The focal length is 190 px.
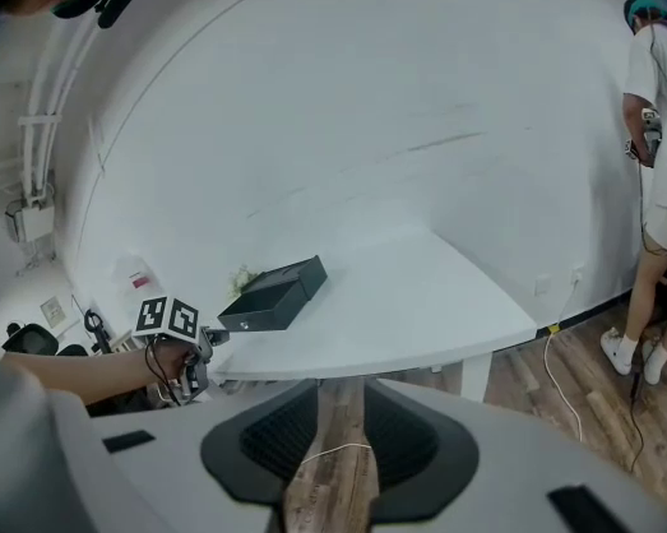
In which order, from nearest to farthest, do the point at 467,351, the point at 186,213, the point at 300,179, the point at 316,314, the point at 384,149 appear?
the point at 467,351, the point at 316,314, the point at 384,149, the point at 300,179, the point at 186,213

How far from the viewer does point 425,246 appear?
55.0 cm

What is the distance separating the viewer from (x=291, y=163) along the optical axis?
71.4cm

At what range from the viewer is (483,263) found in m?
0.683

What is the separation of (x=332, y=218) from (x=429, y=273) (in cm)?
46.8

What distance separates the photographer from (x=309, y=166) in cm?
70.5

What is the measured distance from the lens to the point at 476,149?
546 mm

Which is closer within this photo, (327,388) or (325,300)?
(325,300)

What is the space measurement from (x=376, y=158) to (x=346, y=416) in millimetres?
1229

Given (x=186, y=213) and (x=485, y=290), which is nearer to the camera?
(x=485, y=290)

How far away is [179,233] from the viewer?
3.179ft

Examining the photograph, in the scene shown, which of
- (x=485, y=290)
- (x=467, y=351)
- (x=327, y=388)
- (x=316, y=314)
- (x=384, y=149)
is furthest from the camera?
(x=327, y=388)

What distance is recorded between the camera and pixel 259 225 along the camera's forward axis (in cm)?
84.2

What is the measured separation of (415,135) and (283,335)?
2.459 feet

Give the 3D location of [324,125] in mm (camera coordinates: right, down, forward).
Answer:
(-35, -519, 636)

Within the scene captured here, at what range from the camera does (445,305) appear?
29.1cm

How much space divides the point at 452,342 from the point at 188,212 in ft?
4.023

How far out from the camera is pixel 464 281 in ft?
1.073

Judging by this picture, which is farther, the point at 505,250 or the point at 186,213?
the point at 186,213

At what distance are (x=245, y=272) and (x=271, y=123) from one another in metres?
0.630

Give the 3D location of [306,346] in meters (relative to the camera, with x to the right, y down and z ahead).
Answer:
(-0.050, 0.146, 0.334)

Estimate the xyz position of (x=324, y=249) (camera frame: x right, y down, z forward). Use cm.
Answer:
(-3.8, -7.4, 82.0)
